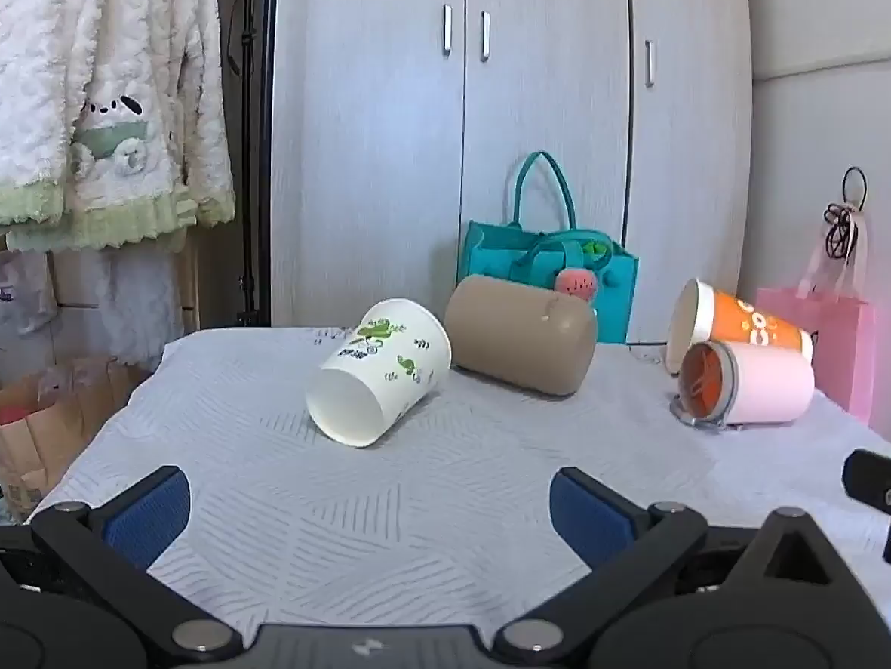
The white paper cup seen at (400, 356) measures 5.4 cm across.
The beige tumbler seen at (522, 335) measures 7.1 cm across.
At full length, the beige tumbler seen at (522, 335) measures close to 11.2 cm.
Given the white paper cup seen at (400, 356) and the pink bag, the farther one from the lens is the pink bag.
